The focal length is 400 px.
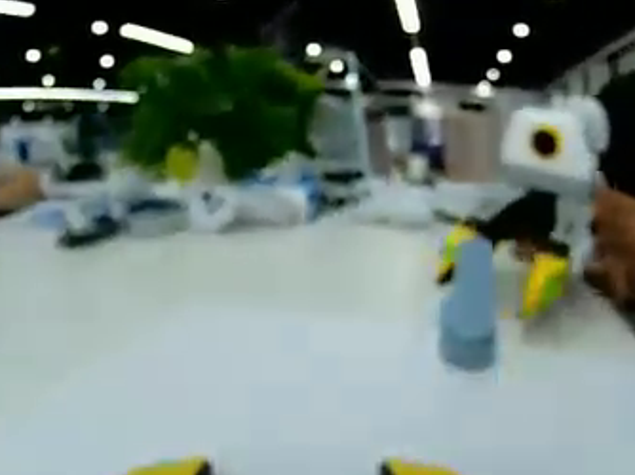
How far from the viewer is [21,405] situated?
0.440 ft

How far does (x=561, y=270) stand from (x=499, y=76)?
20.613ft

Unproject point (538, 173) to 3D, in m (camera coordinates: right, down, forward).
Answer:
(0.173, -0.053, 0.280)

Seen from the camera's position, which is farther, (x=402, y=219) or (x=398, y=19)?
(x=398, y=19)

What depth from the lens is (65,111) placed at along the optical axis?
184.68 inches

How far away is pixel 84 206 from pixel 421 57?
588.8cm

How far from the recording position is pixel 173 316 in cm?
24.4

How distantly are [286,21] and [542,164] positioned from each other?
186.9 centimetres

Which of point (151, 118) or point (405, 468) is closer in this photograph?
point (405, 468)

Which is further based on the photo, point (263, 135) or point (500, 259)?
point (263, 135)

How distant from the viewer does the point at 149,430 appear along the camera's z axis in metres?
0.134

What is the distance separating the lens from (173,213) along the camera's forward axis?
548 mm

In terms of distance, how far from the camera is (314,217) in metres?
0.589

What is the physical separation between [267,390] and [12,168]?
1.122m

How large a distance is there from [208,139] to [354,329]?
38.4 cm

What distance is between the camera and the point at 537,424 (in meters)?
0.138

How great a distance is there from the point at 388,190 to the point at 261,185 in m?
0.179

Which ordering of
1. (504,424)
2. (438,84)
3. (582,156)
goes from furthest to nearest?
(438,84) > (582,156) > (504,424)

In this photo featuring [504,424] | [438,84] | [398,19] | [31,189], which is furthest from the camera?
[438,84]

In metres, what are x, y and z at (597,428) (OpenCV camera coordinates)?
(0.124, 0.079, 0.130)

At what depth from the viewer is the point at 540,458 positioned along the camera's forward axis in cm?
11.8

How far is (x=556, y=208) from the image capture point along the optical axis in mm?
274

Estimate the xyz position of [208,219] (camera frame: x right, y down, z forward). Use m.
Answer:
(-0.134, -0.023, 0.487)
